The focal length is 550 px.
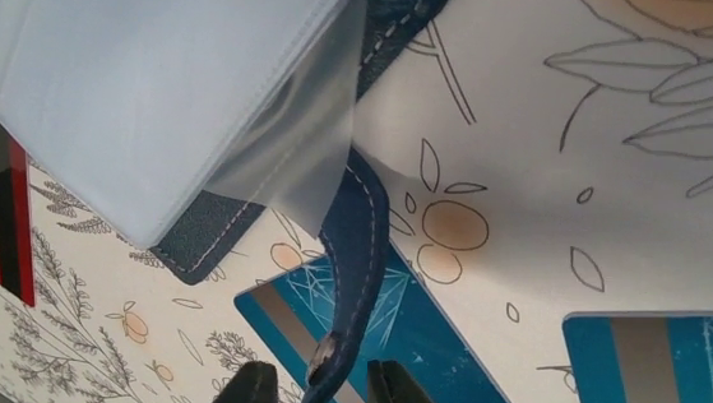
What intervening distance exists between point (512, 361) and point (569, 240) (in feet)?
0.107

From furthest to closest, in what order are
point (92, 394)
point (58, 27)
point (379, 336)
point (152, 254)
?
point (92, 394) > point (152, 254) > point (379, 336) > point (58, 27)

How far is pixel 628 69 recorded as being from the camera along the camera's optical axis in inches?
3.22

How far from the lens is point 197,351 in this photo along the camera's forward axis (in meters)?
0.165

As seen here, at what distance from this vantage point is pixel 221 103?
0.313 ft

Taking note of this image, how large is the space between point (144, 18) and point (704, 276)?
104 millimetres

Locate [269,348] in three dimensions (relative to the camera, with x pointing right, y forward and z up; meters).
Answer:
(-0.024, 0.148, -0.040)

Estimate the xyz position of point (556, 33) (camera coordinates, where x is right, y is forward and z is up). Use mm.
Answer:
(30, 83, 25)

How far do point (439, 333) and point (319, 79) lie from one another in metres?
0.061

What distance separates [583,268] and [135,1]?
0.303 ft

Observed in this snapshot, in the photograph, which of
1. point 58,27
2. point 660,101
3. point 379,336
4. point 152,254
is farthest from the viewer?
point 152,254

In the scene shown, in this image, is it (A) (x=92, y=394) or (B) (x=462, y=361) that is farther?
(A) (x=92, y=394)

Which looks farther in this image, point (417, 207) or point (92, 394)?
point (92, 394)

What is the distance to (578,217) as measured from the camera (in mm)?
96

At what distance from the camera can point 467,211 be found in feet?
0.341

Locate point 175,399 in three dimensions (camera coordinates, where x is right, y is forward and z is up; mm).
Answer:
(-62, 185, -68)

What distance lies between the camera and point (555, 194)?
95mm

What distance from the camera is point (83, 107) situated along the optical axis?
11.0 cm

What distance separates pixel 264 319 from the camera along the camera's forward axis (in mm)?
143

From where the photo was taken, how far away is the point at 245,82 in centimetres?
9.2

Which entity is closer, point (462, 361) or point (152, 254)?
point (462, 361)

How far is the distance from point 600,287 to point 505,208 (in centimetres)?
2.2

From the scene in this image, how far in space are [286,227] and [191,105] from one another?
37mm
